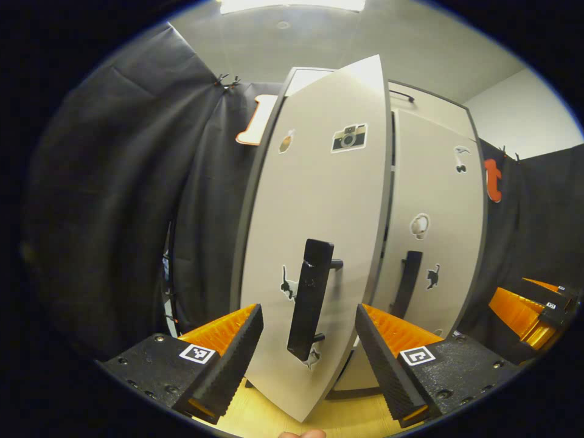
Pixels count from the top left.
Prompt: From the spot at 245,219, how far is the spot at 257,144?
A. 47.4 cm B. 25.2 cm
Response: A. 47.4 cm

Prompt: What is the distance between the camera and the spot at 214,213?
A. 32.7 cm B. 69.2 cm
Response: B. 69.2 cm

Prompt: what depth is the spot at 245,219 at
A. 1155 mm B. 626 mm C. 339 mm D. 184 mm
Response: C. 339 mm

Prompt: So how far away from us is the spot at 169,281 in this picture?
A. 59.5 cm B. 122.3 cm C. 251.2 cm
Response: A. 59.5 cm

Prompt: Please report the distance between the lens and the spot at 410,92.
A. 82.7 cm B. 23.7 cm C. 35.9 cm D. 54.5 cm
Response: C. 35.9 cm

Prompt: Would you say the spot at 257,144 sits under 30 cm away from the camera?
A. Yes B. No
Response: B. No

